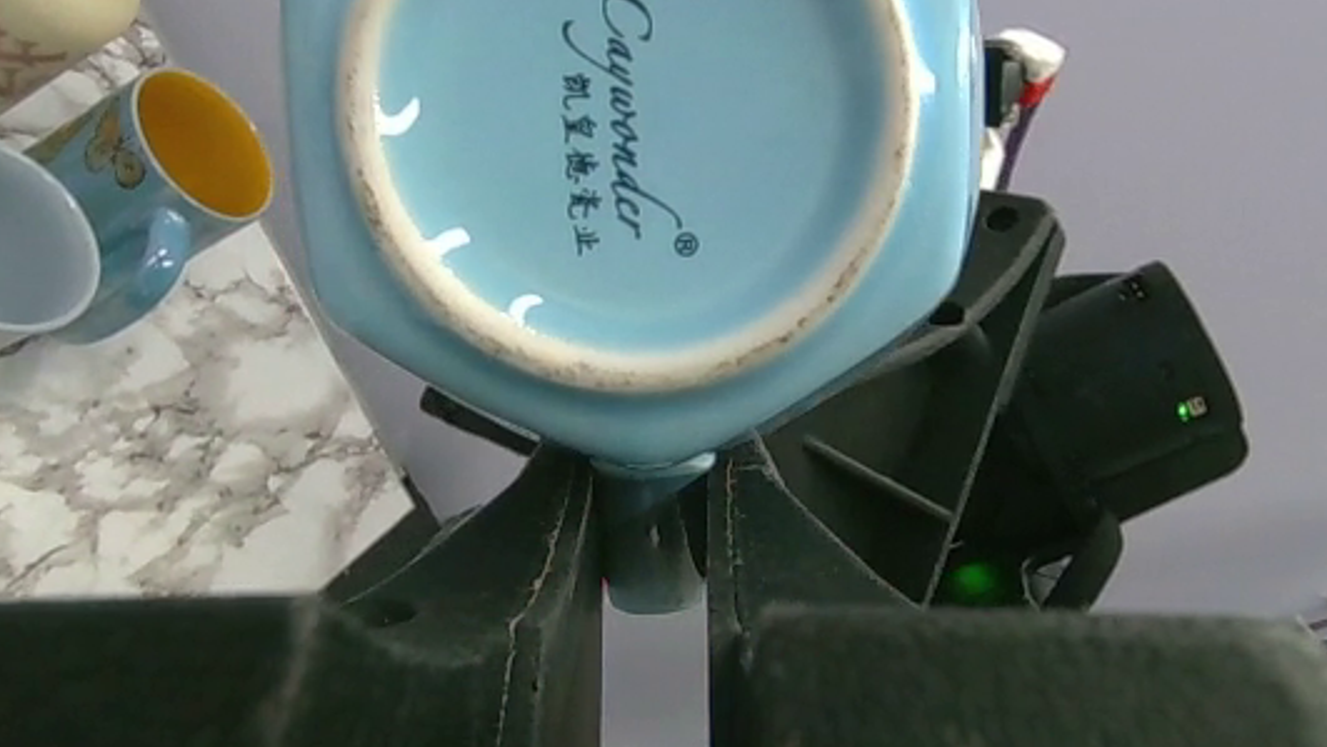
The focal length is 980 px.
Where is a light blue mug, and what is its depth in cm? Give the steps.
Pixel: (181, 133)
Opposite edges: (81, 116), (181, 271)
Size in the image = √((181 - 81)² + (271 - 116)²) = 184 px
Real size ≈ 8.8 cm
Depth = focal length × real size / size in the image = 980 × 8.8 / 184 = 46.9 cm
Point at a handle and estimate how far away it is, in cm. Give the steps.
Pixel: (141, 291)
Opposite edges: (87, 344), (187, 222)
Size in the image = √((187 - 87)² + (344 - 222)²) = 158 px
Real size ≈ 7.4 cm
Depth = focal length × real size / size in the image = 980 × 7.4 / 158 = 45.9 cm
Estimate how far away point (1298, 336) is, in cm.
61.2
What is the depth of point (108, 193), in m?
0.45
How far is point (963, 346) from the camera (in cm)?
22.1
